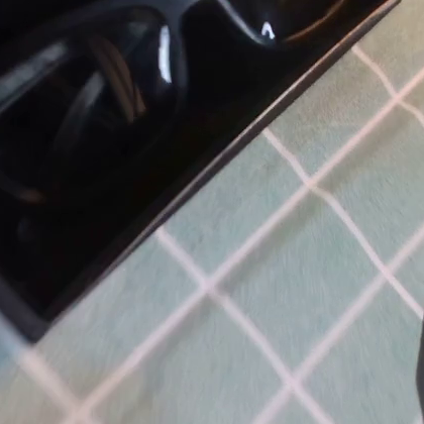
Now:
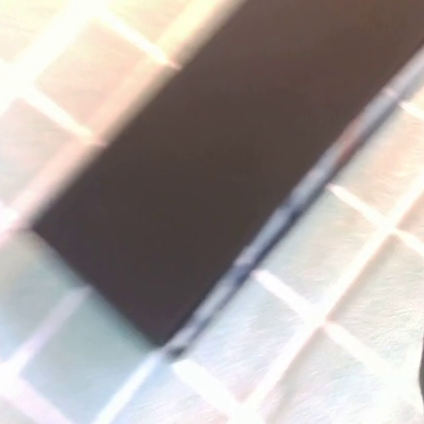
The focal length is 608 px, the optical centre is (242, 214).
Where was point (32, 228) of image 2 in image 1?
out of view
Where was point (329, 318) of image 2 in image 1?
[219, 289]
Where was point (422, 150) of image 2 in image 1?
[363, 99]
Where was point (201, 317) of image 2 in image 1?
hidden
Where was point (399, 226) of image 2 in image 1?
[323, 187]
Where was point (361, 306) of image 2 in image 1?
[264, 280]
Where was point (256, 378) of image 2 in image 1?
[109, 359]
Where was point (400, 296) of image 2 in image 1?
[311, 274]
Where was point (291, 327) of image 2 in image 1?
[169, 295]
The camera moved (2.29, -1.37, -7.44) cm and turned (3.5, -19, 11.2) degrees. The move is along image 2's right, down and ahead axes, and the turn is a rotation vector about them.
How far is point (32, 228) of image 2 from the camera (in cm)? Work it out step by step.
Same point in image 1: out of view, so can't triangulate
Depth: about 22.2 cm
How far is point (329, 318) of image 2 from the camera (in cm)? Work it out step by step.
Same point in image 1: (219, 289)
Lens distortion: small
With the camera's turn undone = (219, 289) rotated by (-3.5, 19, -11.2) degrees = (446, 314)
Disparity in x = 446 - 329 = 117 px
Pixels from centre = 446 - 242 = 204 px
Depth = (focal length * move right - pixels from centre * move ahead) / disparity = (608 * 2.29 - 204 * (-7.44)) / 117 = (1392.32 - (-1517.76)) / 117 = 2910.08 / 117 = 24.9 cm
